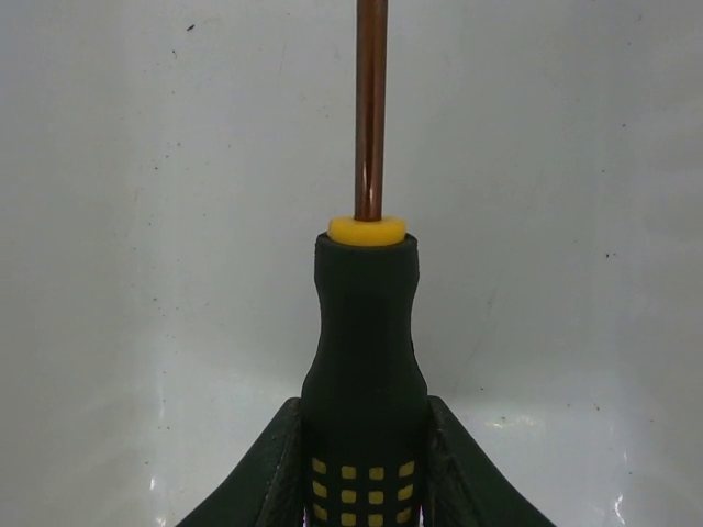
[request] Now find how far the surface at (533, 450) is from the bin at (166, 220). Use cm.
[reply] 12.1
[request] Which is further into the scene, the screwdriver at (365, 351) or the bin at (166, 220)?
[reply] bin
[request] Say the depth of the surface at (20, 27). Use cm.
[reply] 12.6
[request] At what distance from the camera does the surface at (59, 103) appear in cm?
[reply] 12.6
[request] Estimate the true distance between the surface at (189, 396) and the screwdriver at (365, 351). Use cm.
[reply] 7.3
[request] How long would a straight line from the surface at (142, 142) to the surface at (581, 71) be in cm?
[reply] 12.0
